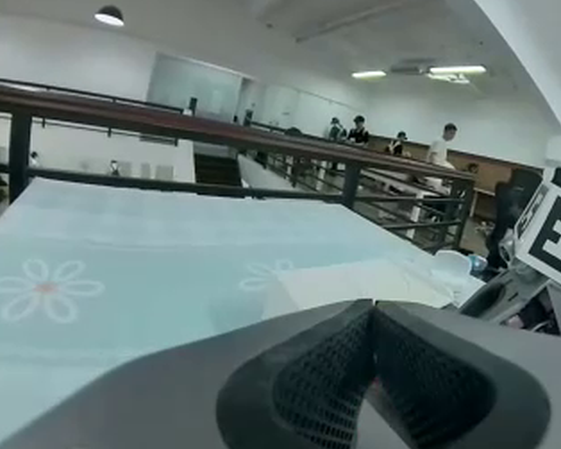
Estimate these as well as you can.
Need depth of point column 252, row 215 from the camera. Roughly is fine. 82 cm
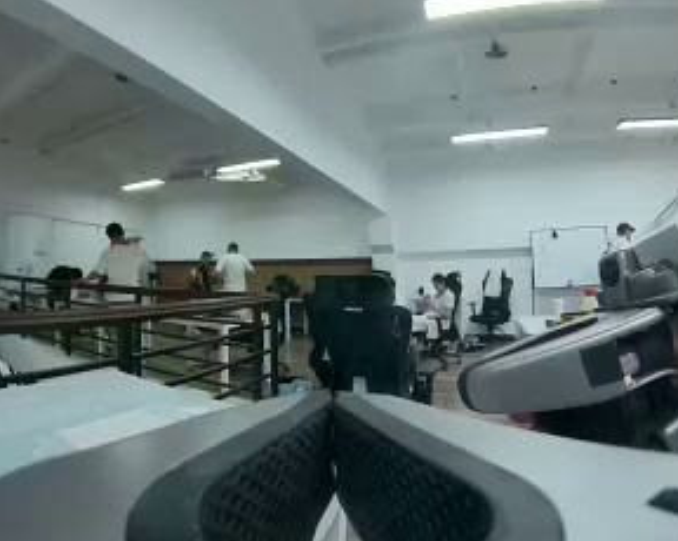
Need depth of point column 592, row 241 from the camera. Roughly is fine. 491 cm
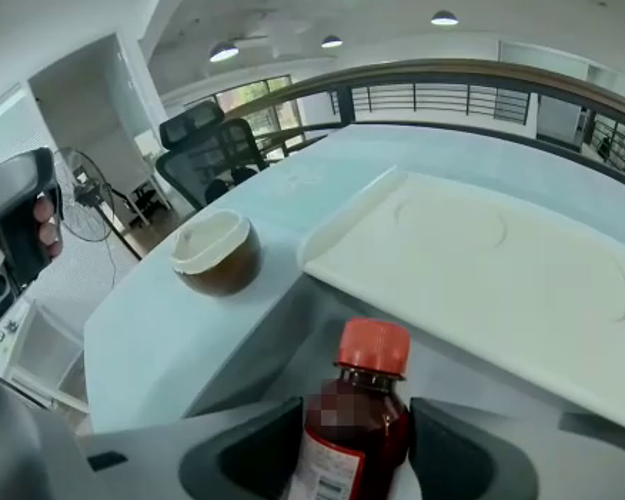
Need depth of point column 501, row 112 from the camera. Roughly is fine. 394 cm
